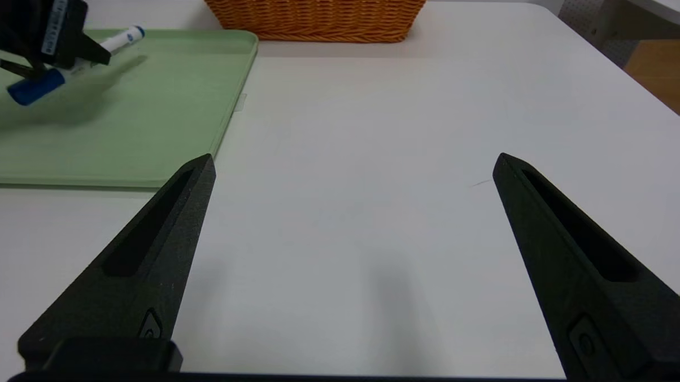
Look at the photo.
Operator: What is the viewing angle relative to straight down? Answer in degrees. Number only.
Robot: 45
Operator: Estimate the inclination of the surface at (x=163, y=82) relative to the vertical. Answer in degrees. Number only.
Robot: 90
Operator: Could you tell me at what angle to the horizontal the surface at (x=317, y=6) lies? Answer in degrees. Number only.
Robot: 75
